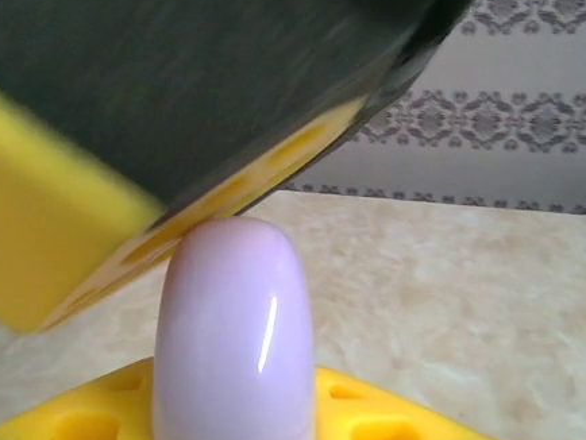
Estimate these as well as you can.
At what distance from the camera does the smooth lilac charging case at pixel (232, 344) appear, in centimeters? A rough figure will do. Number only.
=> 6
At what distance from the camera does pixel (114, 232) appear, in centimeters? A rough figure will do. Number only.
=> 5
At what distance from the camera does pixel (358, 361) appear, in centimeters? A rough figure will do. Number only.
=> 42
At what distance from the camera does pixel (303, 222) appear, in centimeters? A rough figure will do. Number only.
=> 59
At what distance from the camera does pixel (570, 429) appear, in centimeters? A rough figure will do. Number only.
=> 37
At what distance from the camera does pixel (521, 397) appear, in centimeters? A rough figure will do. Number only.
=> 39
